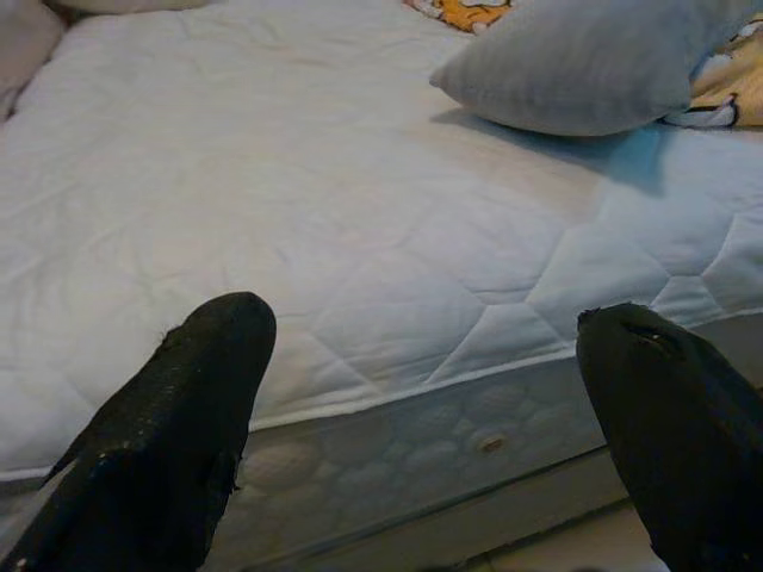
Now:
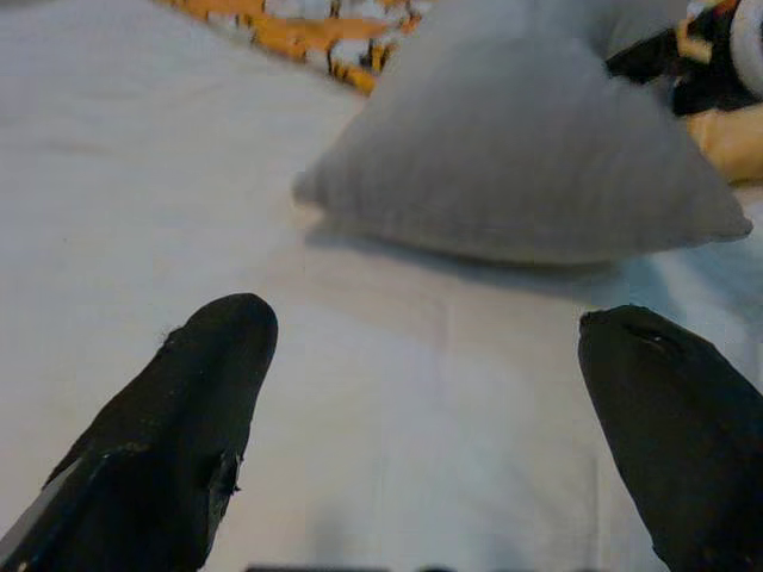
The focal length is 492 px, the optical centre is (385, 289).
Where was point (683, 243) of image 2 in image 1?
[644, 112]
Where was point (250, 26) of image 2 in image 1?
[440, 8]
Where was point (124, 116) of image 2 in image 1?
[343, 49]
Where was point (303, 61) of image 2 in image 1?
[470, 31]
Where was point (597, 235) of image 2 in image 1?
[595, 106]
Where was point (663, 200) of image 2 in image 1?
[632, 81]
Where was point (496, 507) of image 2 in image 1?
[487, 233]
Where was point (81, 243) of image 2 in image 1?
[305, 102]
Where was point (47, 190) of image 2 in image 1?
[292, 78]
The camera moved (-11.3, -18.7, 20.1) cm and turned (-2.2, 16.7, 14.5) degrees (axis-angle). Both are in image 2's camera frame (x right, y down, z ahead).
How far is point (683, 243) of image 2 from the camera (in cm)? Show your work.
In image 1: (644, 112)
Lens distortion: small
Without the rotation = (644, 112) rotated by (2.2, -16.7, -14.5) degrees = (436, 69)
Parallax in x = 436 - 683 = -247 px
Pixels from centre = 436 - 385 = 51 px
Depth = (focal length × move right - pixels from centre × move ahead) / parallax = (492 × (-11.3) - 51 × 20.1) / (-247) = (-5559.6 - 1025.1) / (-247) = -6584.7 / (-247) = 26.7 cm
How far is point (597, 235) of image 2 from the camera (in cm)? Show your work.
In image 1: (595, 106)
Lens distortion: small
Without the rotation = (595, 106) rotated by (2.2, -16.7, -14.5) degrees = (393, 69)
Parallax in x = 393 - 597 = -204 px
Pixels from centre = 393 - 385 = 8 px
Depth = (focal length × move right - pixels from centre × move ahead) / parallax = (492 × (-11.3) - 8 × 20.1) / (-204) = (-5559.6 - 160.8) / (-204) = -5720.4 / (-204) = 28.0 cm
